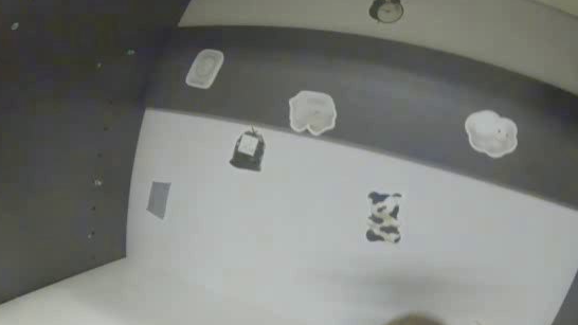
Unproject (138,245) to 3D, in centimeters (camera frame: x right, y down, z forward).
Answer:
(-20.0, 10.6, 39.8)

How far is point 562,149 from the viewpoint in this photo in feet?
0.759

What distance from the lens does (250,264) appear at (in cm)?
33.7

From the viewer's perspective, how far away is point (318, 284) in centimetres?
30.8

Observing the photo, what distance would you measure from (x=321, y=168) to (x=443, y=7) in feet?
0.705

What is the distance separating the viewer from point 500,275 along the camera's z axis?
24.5cm

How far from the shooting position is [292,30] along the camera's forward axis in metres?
0.331

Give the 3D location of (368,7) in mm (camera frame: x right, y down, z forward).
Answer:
(65, -178, 301)

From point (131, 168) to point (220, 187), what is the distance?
0.131 m

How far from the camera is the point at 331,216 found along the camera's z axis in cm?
30.6

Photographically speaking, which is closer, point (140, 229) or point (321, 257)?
point (321, 257)

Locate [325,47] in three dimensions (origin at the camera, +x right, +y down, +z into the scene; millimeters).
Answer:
(29, -129, 315)

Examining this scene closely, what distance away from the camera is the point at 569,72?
0.231m

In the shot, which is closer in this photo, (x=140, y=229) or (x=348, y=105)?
(x=348, y=105)

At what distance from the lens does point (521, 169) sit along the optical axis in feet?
0.805

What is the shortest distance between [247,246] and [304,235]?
0.066 meters

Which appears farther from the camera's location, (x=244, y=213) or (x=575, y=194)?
(x=244, y=213)

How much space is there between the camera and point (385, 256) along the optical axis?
0.937 ft

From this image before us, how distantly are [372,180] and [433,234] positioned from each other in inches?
3.06

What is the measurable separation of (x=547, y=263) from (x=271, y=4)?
41.4 cm

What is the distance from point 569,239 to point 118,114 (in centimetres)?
48.1
